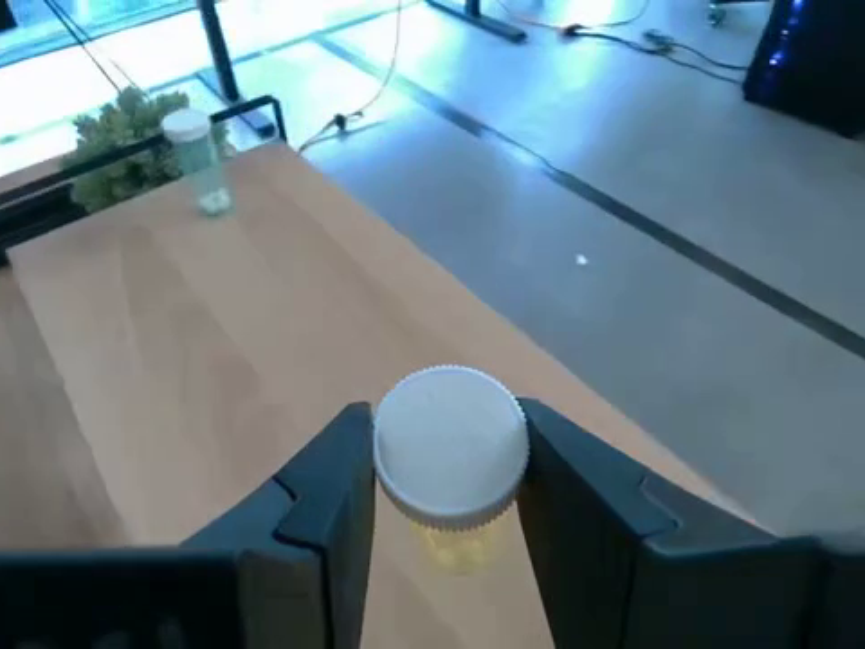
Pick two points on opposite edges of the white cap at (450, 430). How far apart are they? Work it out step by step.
True size ~ 2.6 cm
Edge pixels: (450, 366), (450, 527)
Size in the image = 527 - 366 = 161 px
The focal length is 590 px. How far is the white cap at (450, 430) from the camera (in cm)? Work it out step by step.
Distance from the camera = focal length * true size / size in the image = 590 * 2.6 / 161 = 9.5 cm
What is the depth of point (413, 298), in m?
0.305
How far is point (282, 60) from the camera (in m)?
2.783
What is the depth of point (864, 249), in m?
1.704
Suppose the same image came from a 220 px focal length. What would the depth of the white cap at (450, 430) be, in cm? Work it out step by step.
Distance from the camera = focal length * true size / size in the image = 220 * 2.6 / 161 = 3.6 cm
